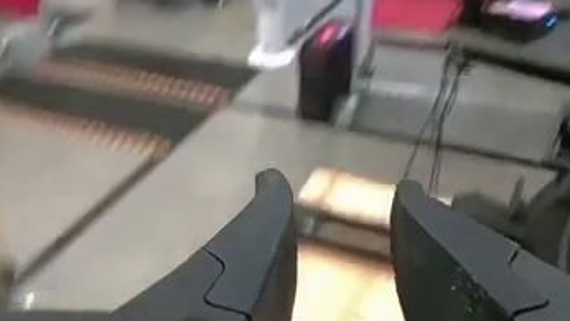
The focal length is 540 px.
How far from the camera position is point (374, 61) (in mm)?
2817

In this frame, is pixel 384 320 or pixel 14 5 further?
pixel 14 5

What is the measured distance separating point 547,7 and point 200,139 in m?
1.791

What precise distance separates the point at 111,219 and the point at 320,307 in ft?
5.180

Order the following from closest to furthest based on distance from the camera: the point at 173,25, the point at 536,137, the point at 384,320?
the point at 384,320, the point at 536,137, the point at 173,25

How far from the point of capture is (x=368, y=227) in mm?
811

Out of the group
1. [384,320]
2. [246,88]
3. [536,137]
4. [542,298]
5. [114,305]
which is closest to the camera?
[542,298]

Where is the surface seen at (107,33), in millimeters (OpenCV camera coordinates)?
(-1236, -891, 3695)

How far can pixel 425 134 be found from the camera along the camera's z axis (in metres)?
2.567

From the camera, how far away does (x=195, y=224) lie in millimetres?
2079

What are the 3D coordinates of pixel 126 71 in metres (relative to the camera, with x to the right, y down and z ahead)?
(-0.953, -0.539, 3.197)

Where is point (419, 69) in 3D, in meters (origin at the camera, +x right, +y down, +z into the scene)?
(0.708, -0.479, 2.764)

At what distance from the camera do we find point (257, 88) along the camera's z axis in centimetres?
303.3

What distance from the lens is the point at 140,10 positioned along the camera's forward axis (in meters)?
4.078

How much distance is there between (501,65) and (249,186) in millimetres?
1366

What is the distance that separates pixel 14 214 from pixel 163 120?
0.855 meters

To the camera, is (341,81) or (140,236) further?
(341,81)

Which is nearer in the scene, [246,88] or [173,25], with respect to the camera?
[246,88]

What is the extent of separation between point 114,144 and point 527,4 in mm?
1987

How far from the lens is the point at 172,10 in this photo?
160.82 inches

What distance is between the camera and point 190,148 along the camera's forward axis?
252.0cm

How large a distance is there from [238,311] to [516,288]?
33 mm

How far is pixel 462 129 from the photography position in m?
2.491
